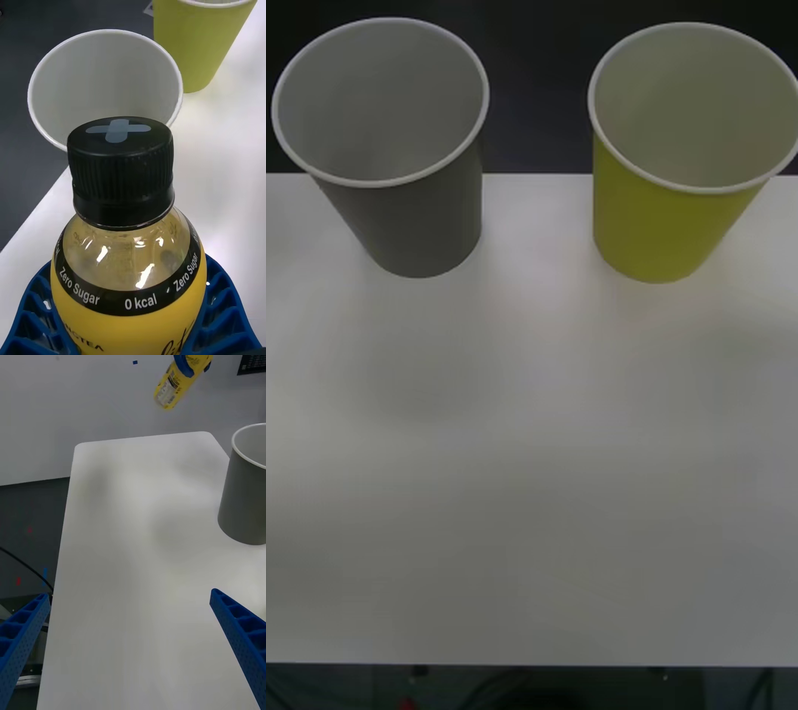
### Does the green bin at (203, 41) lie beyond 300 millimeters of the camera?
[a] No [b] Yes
[b]

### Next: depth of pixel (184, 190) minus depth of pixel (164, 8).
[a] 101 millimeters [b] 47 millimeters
[a]

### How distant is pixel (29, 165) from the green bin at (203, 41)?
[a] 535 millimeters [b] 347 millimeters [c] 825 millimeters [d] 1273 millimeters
[d]

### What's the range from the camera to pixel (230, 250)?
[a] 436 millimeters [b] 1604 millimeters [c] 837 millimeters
[a]

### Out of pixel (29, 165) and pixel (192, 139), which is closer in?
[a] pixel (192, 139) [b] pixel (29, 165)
[a]

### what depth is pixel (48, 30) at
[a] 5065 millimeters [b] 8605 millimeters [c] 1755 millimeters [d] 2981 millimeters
[c]

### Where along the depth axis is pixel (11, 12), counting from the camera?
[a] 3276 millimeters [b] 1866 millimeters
[b]

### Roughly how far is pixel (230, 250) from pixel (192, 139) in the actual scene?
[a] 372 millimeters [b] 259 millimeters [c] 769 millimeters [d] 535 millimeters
[b]

